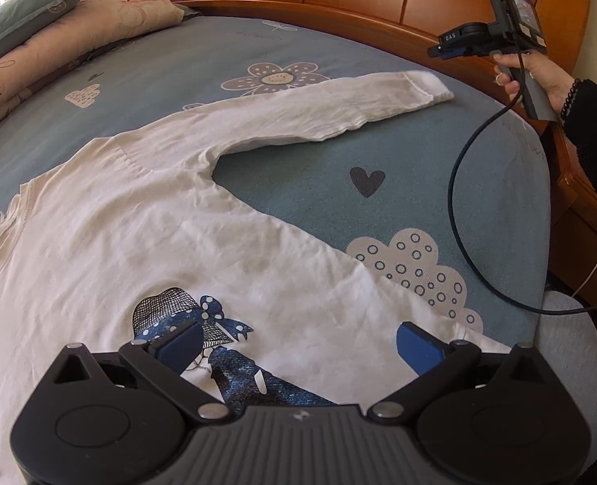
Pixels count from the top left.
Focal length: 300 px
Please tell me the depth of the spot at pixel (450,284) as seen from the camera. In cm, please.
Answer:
Along the camera's viewing axis, the spot at pixel (450,284) is 22.2 cm out.
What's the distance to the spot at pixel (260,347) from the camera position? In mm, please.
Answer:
In this image, the depth of the spot at pixel (260,347) is roughly 184 mm.
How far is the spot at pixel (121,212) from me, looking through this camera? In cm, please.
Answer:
Looking through the camera, the spot at pixel (121,212) is about 23.5 cm away.
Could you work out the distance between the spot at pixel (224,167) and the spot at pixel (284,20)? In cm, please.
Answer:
Straight-line distance, the spot at pixel (224,167) to the spot at pixel (284,20): 61.4 cm.
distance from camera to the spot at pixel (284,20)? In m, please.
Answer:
The spot at pixel (284,20) has a depth from the camera of 0.615 m.
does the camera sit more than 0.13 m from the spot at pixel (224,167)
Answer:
Yes.
